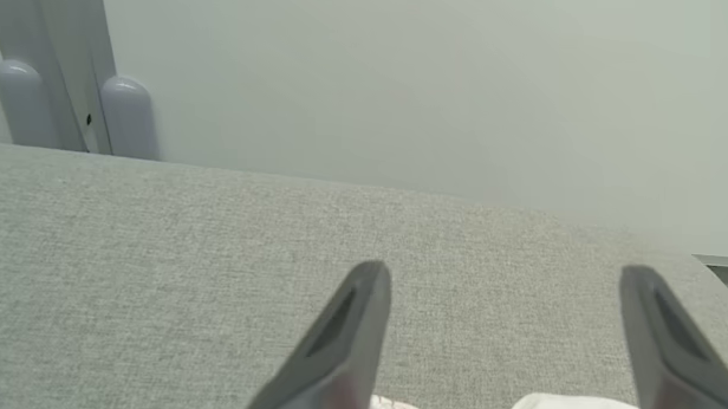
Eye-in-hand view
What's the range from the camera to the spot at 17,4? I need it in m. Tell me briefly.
Close to 0.548 meters.
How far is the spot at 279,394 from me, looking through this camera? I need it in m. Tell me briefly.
0.079 meters.
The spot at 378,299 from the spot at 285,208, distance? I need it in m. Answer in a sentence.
My estimate is 0.204 meters.
